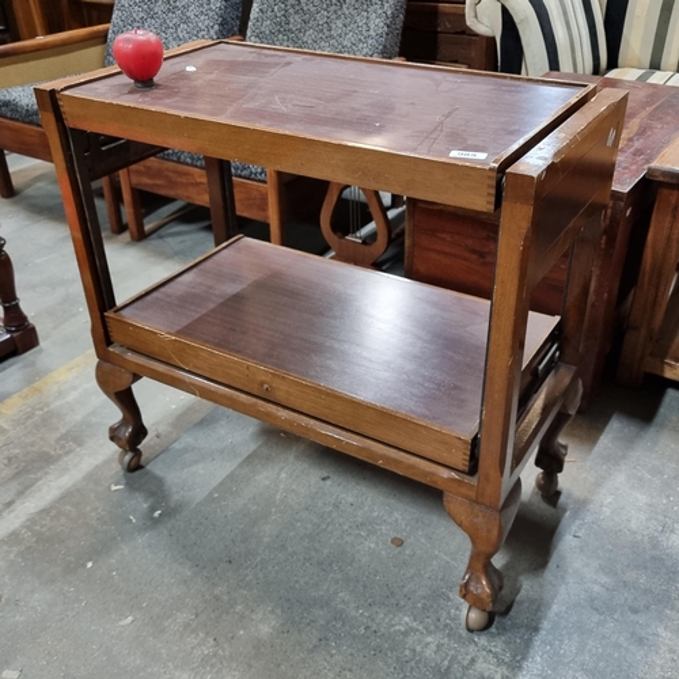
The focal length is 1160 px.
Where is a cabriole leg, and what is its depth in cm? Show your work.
Location: (482, 550)
Edge pixels: (478, 629), (485, 507)
Apparent size = sqrt((485 - 478)^2 + (629 - 507)^2) = 122 px
Physical size: about 18.9 cm
Distance from the camera = focal length * physical size / apparent size = 1160 * 18.9 / 122 = 179.7 cm
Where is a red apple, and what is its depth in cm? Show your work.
Location: (139, 54)
Edge pixels: (129, 31), (150, 86)
Apparent size = sqrt((150 - 129)^2 + (86 - 31)^2) = 59 px
Physical size: about 9.2 cm
Distance from the camera = focal length * physical size / apparent size = 1160 * 9.2 / 59 = 180.9 cm
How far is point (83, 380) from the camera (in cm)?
255.4
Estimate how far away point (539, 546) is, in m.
2.060
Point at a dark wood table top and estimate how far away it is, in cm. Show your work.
Location: (333, 116)
Edge pixels: (60, 95), (577, 107)
Apparent size = sqrt((577 - 60)^2 + (107 - 95)^2) = 517 px
Physical size: about 77.6 cm
Distance from the camera = focal length * physical size / apparent size = 1160 * 77.6 / 517 = 174.1 cm
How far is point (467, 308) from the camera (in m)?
2.085
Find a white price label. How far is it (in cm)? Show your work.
Location: (469, 155)
Edge pixels: (448, 154), (486, 156)
Apparent size = sqrt((486 - 448)^2 + (156 - 154)^2) = 38 px
Physical size: about 5.1 cm
Distance from the camera = focal length * physical size / apparent size = 1160 * 5.1 / 38 = 155.7 cm
